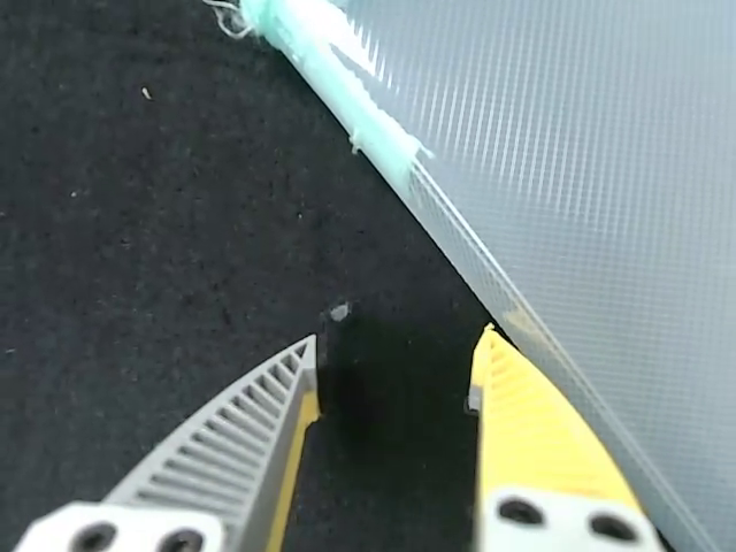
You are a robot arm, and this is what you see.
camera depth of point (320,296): 145 mm
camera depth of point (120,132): 151 mm
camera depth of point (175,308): 147 mm
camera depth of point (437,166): 147 mm
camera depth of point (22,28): 155 mm
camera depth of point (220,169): 149 mm
